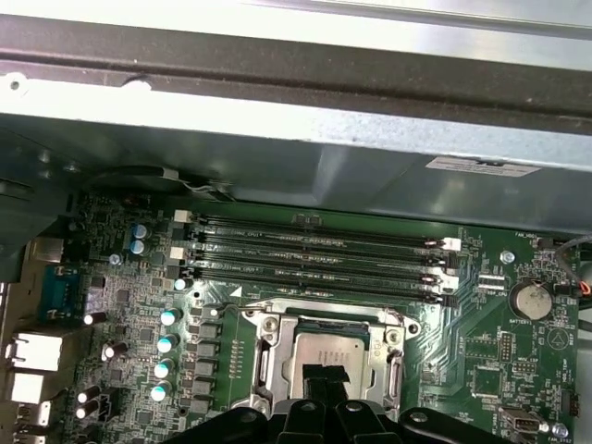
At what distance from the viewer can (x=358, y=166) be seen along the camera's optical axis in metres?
0.121

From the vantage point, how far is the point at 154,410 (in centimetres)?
20.7

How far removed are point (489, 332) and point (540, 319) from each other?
0.101 ft

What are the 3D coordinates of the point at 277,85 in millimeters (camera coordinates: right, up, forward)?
(-3, 26, 68)

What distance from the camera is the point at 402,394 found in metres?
0.207

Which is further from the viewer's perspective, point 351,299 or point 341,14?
point 341,14

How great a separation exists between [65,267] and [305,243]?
0.140m

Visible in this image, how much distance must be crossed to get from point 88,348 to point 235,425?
150 mm

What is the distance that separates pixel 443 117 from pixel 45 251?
0.664 ft

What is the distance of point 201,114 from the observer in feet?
0.222

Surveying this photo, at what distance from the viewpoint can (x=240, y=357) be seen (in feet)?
0.687

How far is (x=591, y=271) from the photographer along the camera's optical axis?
0.228m

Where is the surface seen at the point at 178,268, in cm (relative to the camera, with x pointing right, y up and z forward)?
(-6.2, -2.2, 19.5)

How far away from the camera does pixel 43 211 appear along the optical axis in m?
0.159

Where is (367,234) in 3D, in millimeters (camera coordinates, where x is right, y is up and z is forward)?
(42, -4, 213)

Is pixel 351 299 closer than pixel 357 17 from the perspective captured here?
Yes

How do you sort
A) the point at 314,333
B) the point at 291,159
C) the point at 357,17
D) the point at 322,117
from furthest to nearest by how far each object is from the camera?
1. the point at 357,17
2. the point at 314,333
3. the point at 291,159
4. the point at 322,117

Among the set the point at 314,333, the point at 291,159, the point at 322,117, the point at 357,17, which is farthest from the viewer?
the point at 357,17

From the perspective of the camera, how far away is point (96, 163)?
0.522 ft

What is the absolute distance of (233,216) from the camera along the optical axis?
21.6cm

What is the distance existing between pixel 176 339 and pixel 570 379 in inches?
8.95

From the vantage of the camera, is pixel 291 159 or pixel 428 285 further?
pixel 428 285

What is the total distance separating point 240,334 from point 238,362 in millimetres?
16
